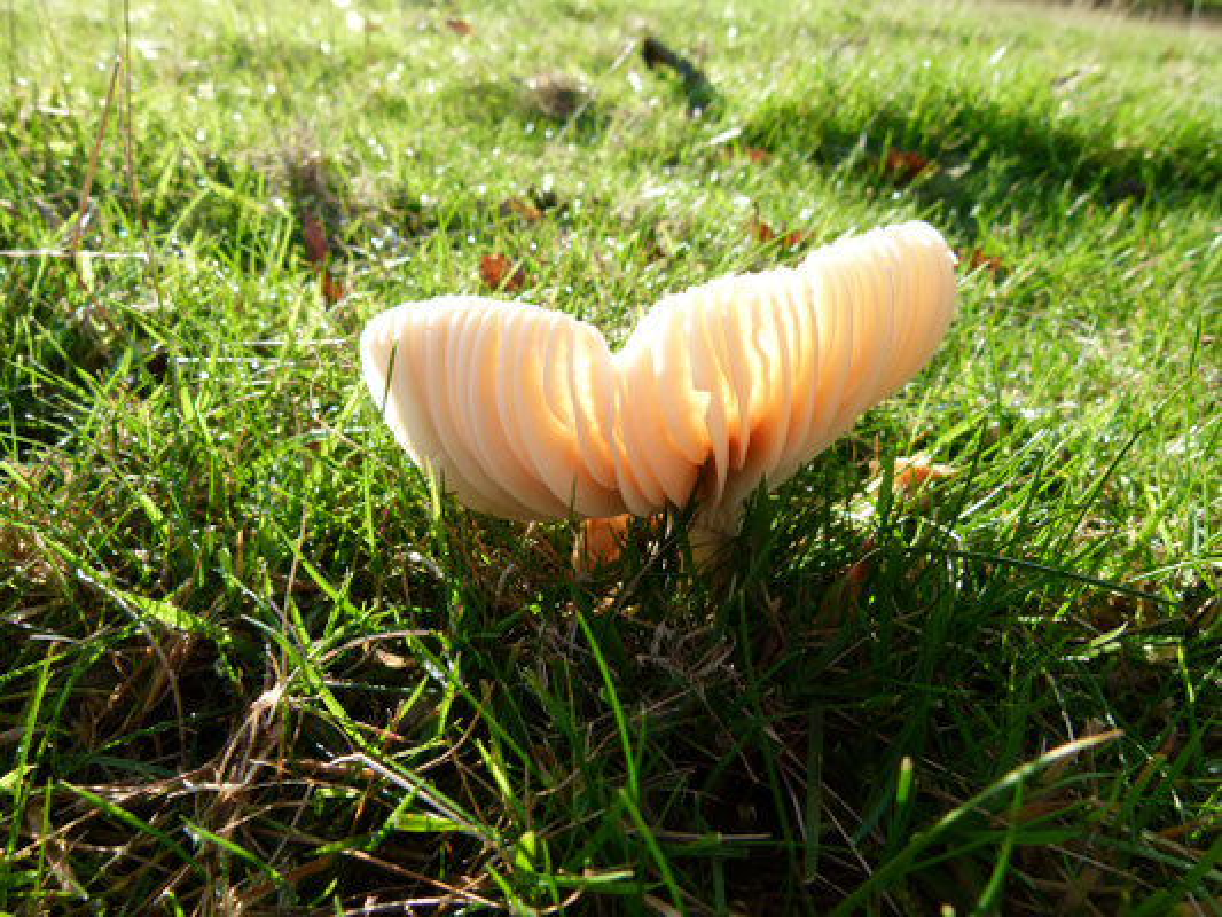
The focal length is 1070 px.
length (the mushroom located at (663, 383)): 8 cm.
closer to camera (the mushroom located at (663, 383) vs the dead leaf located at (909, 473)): The mushroom.
